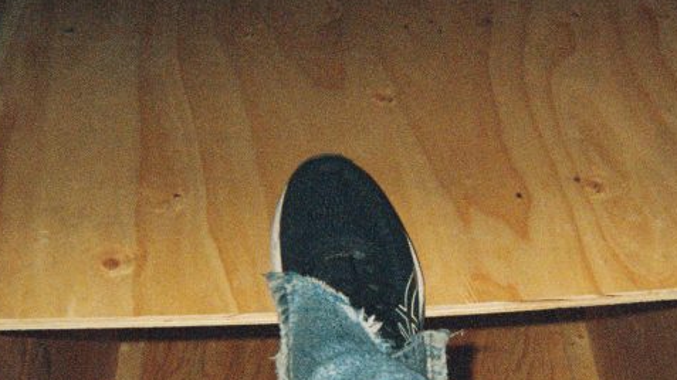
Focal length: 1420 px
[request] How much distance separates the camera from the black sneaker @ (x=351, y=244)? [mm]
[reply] 983 millimeters
